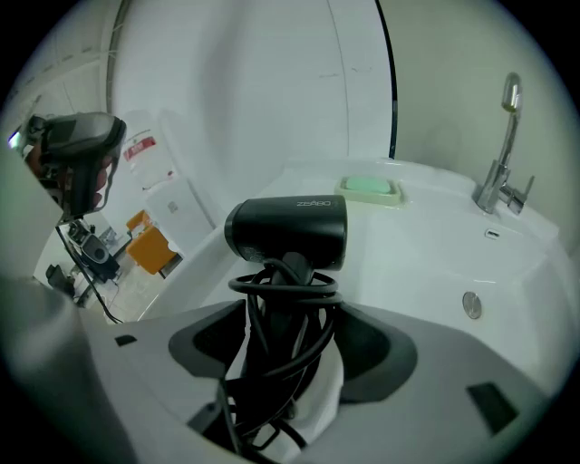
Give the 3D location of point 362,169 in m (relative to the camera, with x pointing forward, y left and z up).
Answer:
(0.273, -0.161, 0.140)

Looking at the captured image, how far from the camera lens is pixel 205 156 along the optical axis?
517mm

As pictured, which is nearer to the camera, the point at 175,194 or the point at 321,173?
the point at 321,173

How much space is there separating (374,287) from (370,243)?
0.219 feet

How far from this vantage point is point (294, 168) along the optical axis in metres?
0.344

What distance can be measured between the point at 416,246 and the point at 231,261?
273 mm

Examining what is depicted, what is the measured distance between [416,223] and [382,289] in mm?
137

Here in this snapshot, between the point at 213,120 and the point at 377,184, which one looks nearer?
the point at 377,184

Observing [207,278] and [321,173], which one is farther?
[321,173]

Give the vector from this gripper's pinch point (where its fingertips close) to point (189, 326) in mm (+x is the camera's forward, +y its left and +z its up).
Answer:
(-52, 47, 2)

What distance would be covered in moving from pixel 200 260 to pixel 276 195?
19.1 centimetres

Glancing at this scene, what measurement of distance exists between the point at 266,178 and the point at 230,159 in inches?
6.90

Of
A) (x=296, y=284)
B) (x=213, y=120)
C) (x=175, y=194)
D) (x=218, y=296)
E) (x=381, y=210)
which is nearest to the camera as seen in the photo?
(x=296, y=284)

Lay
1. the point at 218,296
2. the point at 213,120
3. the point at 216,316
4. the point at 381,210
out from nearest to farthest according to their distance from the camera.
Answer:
1. the point at 216,316
2. the point at 218,296
3. the point at 381,210
4. the point at 213,120

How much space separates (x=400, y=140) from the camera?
288 millimetres

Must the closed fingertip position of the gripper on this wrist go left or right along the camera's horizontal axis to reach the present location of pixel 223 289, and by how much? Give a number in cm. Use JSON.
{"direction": "left", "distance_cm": 8.3}

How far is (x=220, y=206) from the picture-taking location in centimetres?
72.5

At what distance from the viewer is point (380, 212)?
0.690 feet

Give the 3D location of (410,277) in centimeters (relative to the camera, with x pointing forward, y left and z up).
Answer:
(13.2, -14.9, -5.7)

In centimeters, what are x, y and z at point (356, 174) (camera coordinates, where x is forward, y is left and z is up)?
(27.5, -14.7, 12.8)

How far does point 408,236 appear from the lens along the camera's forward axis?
171mm

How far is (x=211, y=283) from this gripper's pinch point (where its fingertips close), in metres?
0.118

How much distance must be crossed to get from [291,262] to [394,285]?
0.133m

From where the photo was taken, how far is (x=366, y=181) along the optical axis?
0.239m

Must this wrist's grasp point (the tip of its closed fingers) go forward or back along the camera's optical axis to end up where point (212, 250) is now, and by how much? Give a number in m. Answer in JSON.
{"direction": "forward", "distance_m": 0.072}

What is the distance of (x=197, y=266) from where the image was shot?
0.160 m

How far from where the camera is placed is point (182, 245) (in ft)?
2.463
